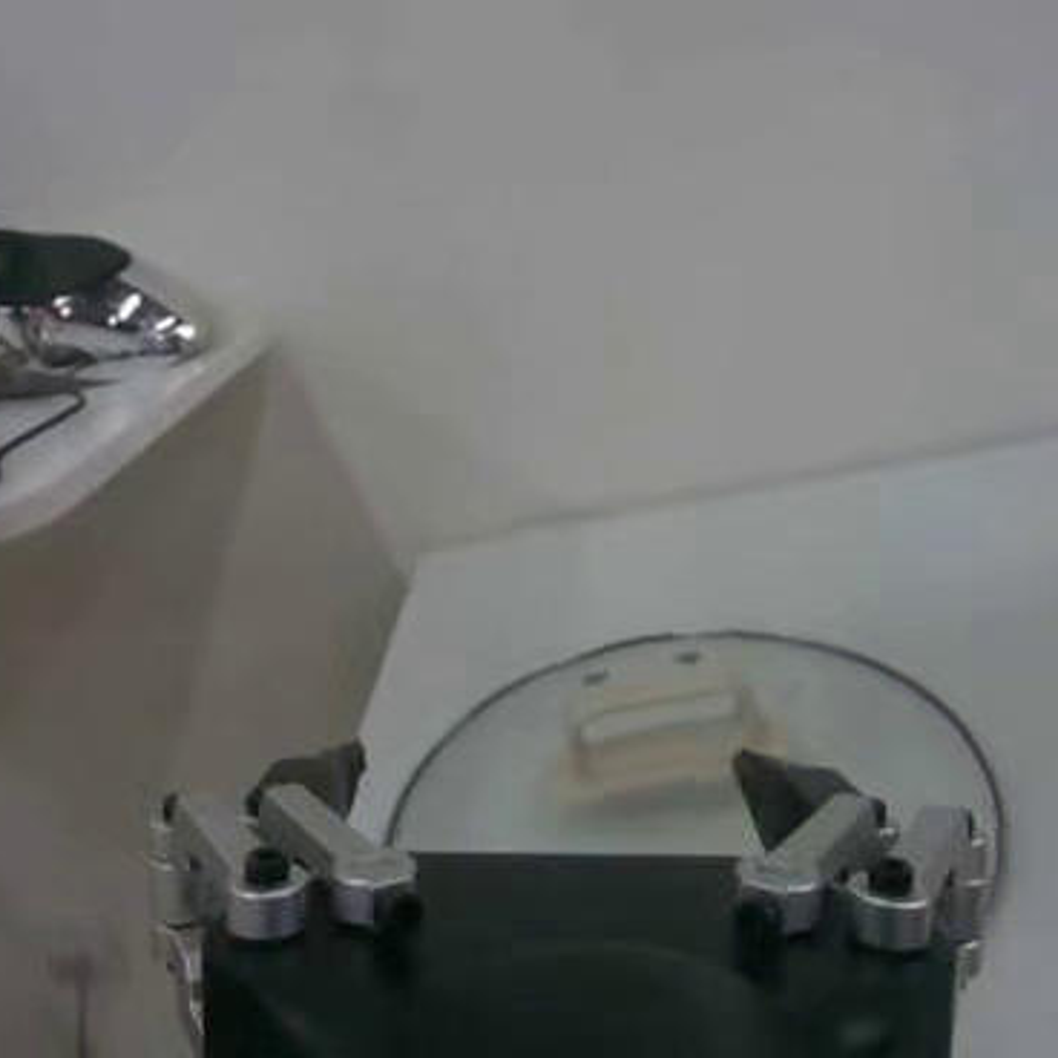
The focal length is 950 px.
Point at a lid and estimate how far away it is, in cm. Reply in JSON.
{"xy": [579, 766], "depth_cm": 43.2}
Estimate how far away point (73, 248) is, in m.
0.657
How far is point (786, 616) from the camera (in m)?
0.572
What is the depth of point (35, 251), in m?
0.652
